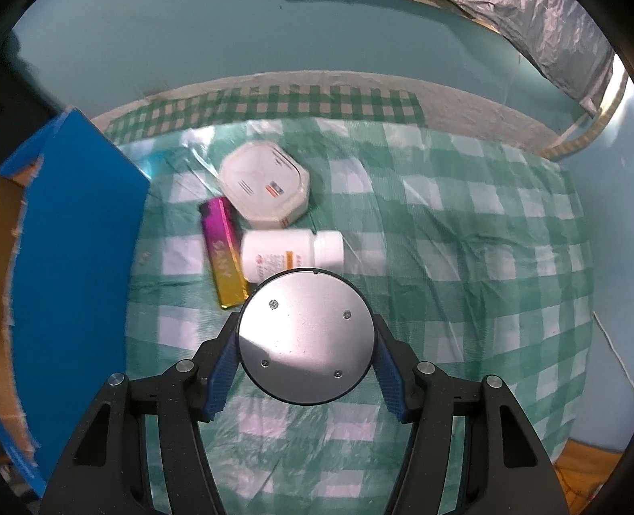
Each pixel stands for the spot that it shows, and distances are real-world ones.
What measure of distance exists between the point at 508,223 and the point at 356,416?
200 mm

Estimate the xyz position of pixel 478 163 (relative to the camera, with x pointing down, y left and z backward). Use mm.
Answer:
(-87, -151, -184)

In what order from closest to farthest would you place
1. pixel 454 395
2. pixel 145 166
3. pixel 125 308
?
pixel 454 395 < pixel 125 308 < pixel 145 166

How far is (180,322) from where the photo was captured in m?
0.154

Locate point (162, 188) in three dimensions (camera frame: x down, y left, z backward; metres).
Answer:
(-0.060, 0.133, -0.179)

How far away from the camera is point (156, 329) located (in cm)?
15.3

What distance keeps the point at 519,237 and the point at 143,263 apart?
323mm

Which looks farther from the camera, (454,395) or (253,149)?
(253,149)

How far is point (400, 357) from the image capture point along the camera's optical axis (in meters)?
0.084

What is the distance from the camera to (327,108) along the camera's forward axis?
1.987 feet

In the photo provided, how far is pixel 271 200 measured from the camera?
154 mm

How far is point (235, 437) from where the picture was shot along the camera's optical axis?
0.135 m

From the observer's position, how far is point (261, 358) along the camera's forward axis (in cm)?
9.7

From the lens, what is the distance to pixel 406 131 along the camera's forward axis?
0.191 m

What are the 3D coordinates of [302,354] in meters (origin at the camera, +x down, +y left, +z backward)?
(0.040, 0.006, -0.098)

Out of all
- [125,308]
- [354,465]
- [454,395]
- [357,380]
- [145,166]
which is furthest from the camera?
[145,166]

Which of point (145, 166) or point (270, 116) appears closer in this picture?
point (145, 166)

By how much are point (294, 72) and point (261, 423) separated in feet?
2.609

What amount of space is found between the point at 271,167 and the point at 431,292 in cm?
14.0

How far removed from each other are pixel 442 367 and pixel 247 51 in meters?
0.794

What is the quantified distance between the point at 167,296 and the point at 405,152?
220 millimetres

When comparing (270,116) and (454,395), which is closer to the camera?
(454,395)

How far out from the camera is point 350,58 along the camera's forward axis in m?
0.524
